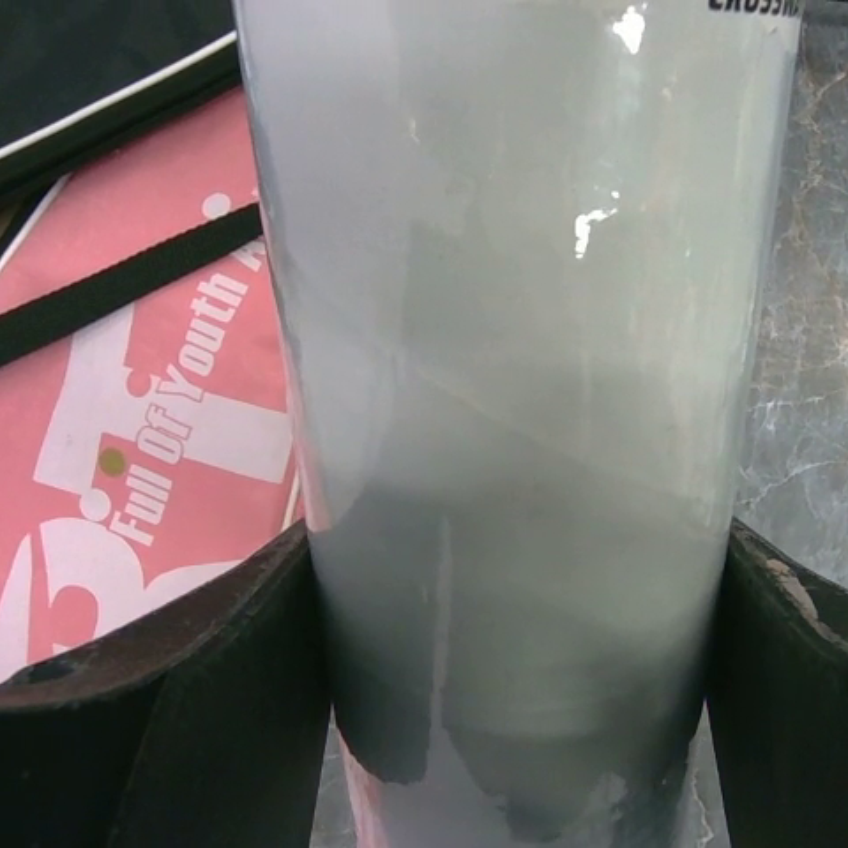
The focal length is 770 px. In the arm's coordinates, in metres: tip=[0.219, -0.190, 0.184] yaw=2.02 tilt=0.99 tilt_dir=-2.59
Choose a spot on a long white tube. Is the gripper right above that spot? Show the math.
Long white tube: pixel (514, 354)
Spot straight below the gripper: (521, 521)
Offset right in the image: about 0.011 m
Offset up in the image: about 0.019 m
Image right, in the arm's axes = (cos(yaw), sin(yaw)) = (cos(2.02), sin(2.02)) = (-0.434, 0.901)
Image up, in the arm's axes = (-sin(yaw), cos(yaw)) = (-0.901, -0.434)
Move = offset right * image right + offset up * image up = 0.011 * (-0.434, 0.901) + 0.019 * (-0.901, -0.434) = (-0.022, 0.002) m
Target = tip + move = (0.219, -0.190) + (-0.022, 0.002) = (0.197, -0.188) m
Distance to move = sqrt((-0.022)^2 + 0.002^2) = 0.022 m
Lined up (within 0.02 m)? 0.022 >= 0.02, so no
